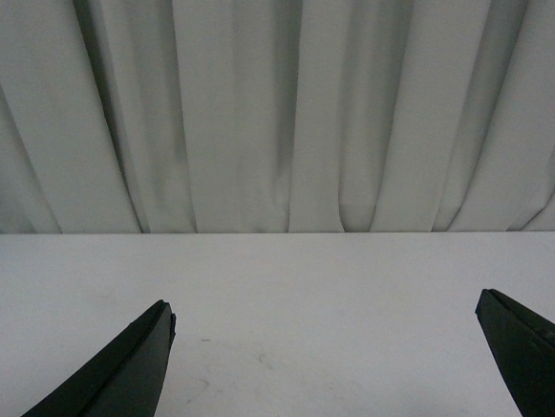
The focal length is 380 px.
what is distance of the point at (472, 154) to the camera 51.0 centimetres
Say the depth of the curtain at pixel (288, 108). 47.8 centimetres
Report the depth value at the point at (117, 124). 50.5 centimetres
